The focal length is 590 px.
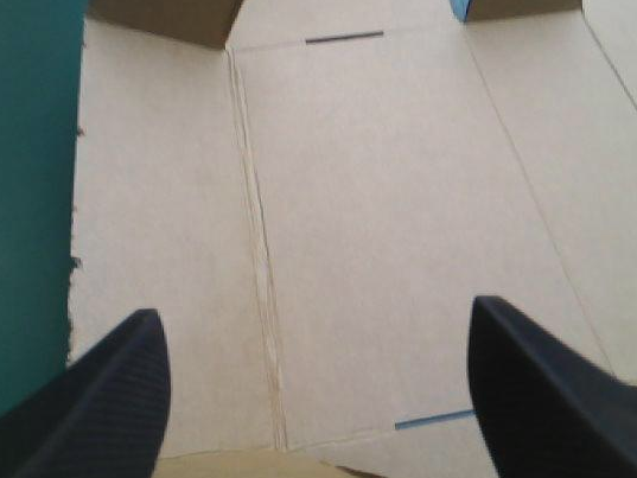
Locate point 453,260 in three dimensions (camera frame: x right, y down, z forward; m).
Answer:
(0.079, 0.012, 0.346)

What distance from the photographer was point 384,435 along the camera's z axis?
30.2 centimetres

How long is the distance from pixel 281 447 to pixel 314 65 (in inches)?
10.14

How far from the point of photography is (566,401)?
3.20 inches

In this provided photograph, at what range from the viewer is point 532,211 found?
36.3 centimetres

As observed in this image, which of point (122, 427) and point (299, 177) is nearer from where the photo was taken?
point (122, 427)

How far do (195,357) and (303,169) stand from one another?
134mm

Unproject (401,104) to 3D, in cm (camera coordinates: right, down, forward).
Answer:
(5.8, -9.3, 40.2)

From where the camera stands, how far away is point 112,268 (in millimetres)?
336

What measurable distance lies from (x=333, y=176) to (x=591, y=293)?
163 mm

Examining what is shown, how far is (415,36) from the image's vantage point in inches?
17.13

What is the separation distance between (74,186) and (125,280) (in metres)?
0.072

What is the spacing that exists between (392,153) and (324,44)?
4.34 inches

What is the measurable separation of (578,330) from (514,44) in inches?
8.69

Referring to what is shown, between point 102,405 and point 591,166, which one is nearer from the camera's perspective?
point 102,405

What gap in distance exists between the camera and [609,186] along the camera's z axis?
14.67 inches

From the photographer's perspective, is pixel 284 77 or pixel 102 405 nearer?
pixel 102 405

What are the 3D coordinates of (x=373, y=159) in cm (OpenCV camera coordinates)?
(3.5, -5.2, 37.8)

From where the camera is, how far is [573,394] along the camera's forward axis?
0.082 meters

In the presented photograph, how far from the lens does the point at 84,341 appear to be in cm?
31.0

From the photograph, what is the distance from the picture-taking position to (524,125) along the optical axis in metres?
0.395
